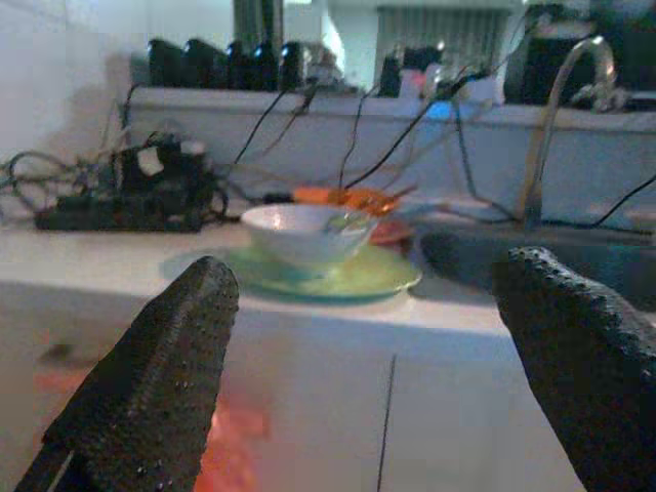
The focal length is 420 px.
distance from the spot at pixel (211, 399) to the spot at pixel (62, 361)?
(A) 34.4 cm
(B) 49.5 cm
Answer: (B)
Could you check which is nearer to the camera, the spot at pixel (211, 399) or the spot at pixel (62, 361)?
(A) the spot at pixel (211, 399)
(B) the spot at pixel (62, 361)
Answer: (A)
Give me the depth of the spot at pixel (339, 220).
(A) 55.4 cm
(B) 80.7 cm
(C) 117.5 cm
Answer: (A)
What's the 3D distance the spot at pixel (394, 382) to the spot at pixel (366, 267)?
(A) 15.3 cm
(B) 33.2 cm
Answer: (A)
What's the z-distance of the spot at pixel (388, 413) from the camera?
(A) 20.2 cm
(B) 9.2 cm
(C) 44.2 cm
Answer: (C)
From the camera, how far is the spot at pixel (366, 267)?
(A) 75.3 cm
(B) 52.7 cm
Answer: (B)
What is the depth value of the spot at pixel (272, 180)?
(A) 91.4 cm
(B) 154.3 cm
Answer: (A)
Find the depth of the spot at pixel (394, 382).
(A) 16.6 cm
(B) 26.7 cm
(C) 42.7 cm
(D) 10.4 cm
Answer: (C)
